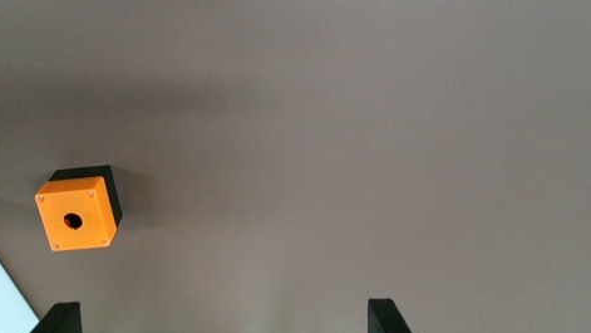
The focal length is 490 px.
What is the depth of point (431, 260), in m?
0.660
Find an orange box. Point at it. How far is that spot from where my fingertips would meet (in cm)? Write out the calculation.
Where the fingertips would meet: pixel (225, 308), depth ≈ 16.4 cm
Orange box: pixel (74, 205), depth ≈ 55.7 cm
Ahead = object depth − fingertip depth = 55.7 − 16.4 = 39.3 cm
Right of the fingertips ≈ -20.0 cm
Down from the fingertips ≈ 2.5 cm
Distance = √(ahead² + right² + down²) = √(39.3² + (-20.0)² + 2.5²) = 44.2 cm
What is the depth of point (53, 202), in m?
0.557
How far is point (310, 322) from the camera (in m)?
0.702
